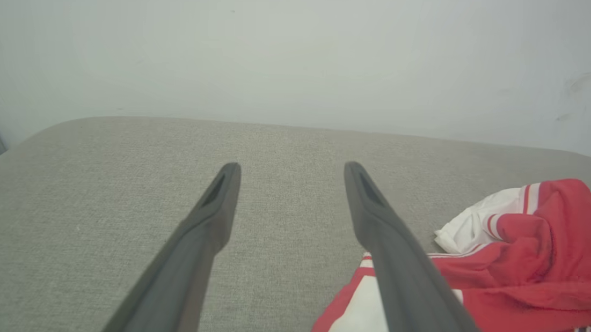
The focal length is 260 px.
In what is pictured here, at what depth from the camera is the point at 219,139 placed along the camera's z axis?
0.395 metres

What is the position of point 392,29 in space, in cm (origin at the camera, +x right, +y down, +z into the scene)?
(20.0, -28.4, 52.1)

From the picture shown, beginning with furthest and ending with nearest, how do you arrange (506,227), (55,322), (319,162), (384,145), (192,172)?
(384,145)
(319,162)
(192,172)
(506,227)
(55,322)

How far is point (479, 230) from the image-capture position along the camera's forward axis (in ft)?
0.831

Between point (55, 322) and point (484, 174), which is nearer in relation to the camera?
point (55, 322)

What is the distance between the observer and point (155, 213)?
0.855ft

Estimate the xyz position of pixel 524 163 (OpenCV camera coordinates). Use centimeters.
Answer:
(39.2, -0.4, 43.0)

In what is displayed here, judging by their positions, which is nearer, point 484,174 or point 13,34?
point 484,174

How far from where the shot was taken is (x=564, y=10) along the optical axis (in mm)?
500

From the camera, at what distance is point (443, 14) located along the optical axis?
50.6cm

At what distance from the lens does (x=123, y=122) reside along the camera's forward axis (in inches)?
16.90

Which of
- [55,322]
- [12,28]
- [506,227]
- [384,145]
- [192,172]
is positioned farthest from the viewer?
[12,28]

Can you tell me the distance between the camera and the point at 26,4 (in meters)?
0.474

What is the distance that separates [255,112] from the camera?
0.616m

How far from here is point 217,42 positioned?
0.528 meters

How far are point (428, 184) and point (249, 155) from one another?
241 millimetres

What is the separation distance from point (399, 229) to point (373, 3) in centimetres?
55.3

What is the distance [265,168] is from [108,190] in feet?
0.569

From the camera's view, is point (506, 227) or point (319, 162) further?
point (319, 162)

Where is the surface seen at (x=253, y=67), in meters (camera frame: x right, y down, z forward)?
(-0.092, -0.214, 0.558)

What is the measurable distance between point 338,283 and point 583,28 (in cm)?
79.5

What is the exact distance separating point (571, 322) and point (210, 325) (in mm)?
252

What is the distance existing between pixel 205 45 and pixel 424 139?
18.51 inches
